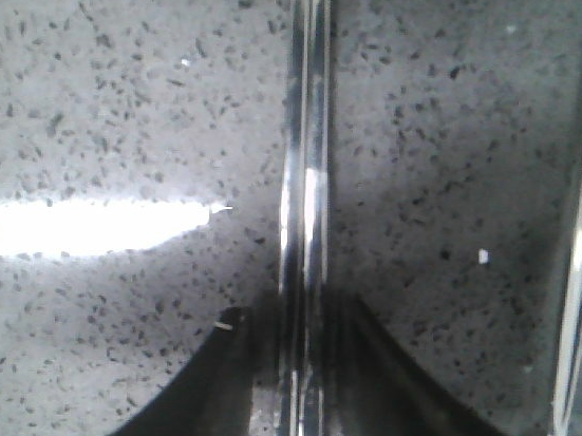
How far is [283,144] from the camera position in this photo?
118 millimetres

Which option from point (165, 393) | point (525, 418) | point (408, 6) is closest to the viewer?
point (165, 393)

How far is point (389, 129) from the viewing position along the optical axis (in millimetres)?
117

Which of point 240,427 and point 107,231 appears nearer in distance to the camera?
point 240,427

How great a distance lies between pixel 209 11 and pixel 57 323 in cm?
8.2

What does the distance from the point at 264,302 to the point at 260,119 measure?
0.043 meters

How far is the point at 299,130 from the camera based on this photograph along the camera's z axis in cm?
11.7

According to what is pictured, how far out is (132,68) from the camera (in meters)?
0.114

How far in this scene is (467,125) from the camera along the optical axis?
0.384 feet

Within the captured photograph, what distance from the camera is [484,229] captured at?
0.122 meters

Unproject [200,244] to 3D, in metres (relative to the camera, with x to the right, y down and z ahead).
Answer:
(-0.021, 0.006, 0.123)

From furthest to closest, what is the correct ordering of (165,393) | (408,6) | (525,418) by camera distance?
(525,418)
(408,6)
(165,393)

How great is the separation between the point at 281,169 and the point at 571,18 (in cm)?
7.1

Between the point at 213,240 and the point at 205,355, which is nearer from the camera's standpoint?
the point at 205,355

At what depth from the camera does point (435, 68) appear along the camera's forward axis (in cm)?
11.5

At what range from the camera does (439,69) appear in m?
0.115

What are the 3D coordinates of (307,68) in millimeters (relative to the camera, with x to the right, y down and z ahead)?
(4, -33, 114)

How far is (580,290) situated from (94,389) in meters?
0.120

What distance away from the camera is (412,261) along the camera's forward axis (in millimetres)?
124

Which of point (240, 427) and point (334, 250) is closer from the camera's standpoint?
point (240, 427)

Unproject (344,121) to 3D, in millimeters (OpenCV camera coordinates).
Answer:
(12, -22, 117)

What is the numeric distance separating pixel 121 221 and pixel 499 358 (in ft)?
0.316

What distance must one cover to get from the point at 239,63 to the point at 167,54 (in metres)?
0.016
